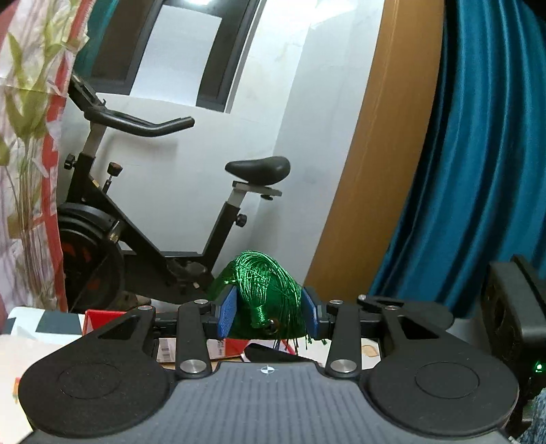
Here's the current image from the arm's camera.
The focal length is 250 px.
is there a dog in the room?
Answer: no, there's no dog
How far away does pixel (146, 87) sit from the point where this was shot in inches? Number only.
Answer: 38.6
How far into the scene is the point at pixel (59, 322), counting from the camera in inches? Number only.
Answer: 14.4
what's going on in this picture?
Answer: a black gripper with blue tips is at a bundle of shiny green strands over a cluttered white surface, with an exercise bike and curtains behind it.
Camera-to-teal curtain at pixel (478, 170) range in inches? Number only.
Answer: 25.3
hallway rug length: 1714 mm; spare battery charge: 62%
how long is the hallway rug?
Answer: 1714 mm
